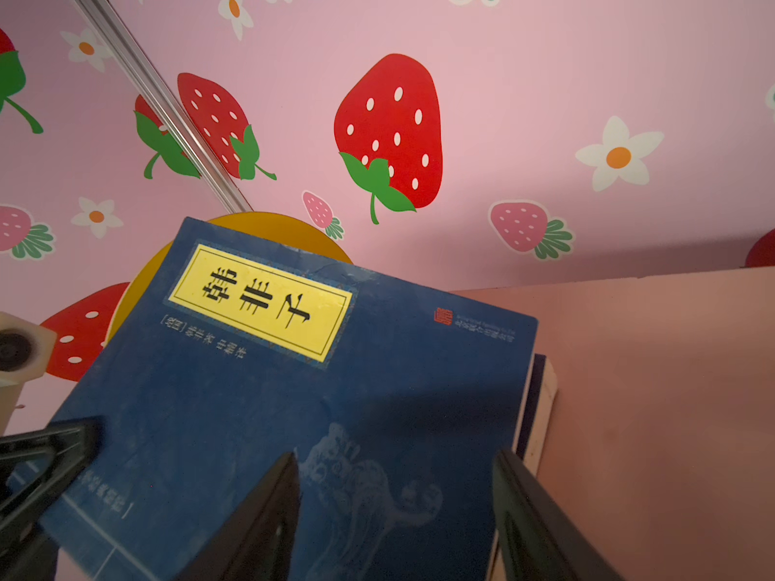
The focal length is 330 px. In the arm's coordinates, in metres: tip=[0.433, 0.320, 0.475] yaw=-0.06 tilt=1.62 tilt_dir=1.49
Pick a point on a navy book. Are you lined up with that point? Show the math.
Navy book: pixel (273, 350)
Going straight down, the gripper lands at: (428, 522)
Gap right in the picture ≈ -0.043 m
Gap up in the picture ≈ 0.052 m
Picture right, in the arm's axes = (cos(yaw), sin(yaw)) = (cos(-0.06), sin(-0.06)) = (0.998, -0.060)
Picture up, in the arm's axes = (-sin(yaw), cos(yaw)) = (0.060, 0.998)
Move = gap right × picture right + gap up × picture up = -0.043 × (0.998, -0.060) + 0.052 × (0.060, 0.998) = (-0.040, 0.054) m
New position = tip + move = (0.433, 0.320) + (-0.040, 0.054) = (0.393, 0.374) m
Distance to move = √((-0.040)² + 0.054²) = 0.067 m
Lined up (within 0.02 m)? 0.067 ≥ 0.02, so no
